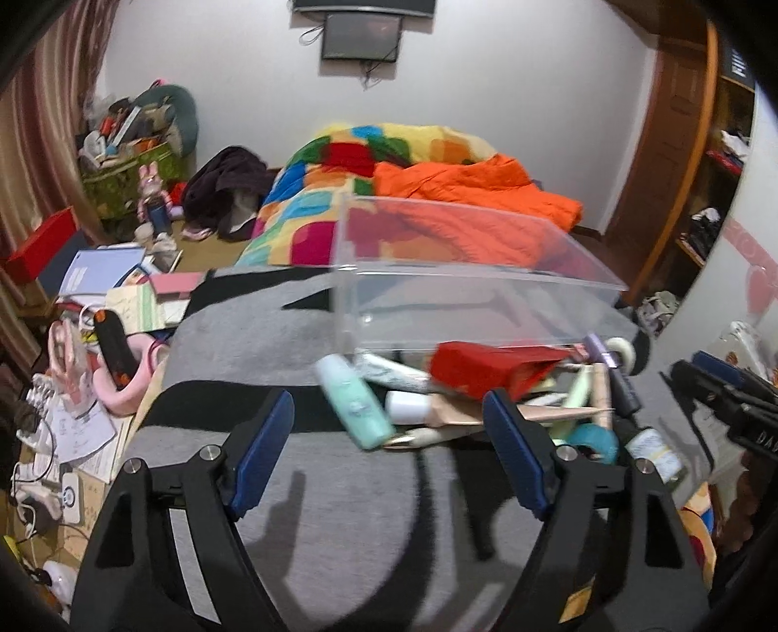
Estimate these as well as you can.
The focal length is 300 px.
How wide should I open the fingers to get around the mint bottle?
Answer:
roughly 2.7 centimeters
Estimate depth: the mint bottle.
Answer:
roughly 17.6 centimeters
